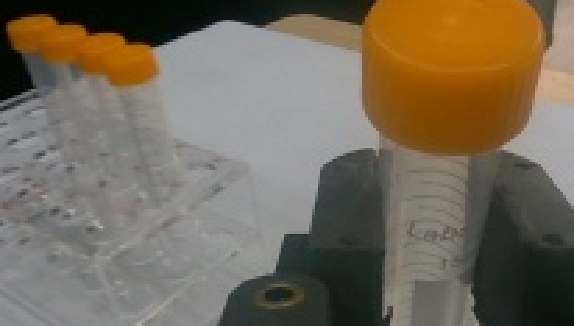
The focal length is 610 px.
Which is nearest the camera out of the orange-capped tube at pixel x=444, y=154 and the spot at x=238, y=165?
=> The orange-capped tube at pixel x=444, y=154 sits closer.
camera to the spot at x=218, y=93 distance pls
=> About 509 mm from the camera.
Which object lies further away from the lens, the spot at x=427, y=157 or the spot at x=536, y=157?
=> Farther: the spot at x=536, y=157
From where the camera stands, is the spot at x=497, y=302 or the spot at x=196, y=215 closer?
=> The spot at x=497, y=302 is nearer.
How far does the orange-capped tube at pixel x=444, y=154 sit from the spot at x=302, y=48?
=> Estimated: 520 mm.
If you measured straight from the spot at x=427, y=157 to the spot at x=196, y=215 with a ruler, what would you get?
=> ~255 mm
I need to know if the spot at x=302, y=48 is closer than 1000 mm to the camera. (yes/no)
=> Yes
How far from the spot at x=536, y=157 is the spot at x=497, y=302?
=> Straight line: 324 mm.
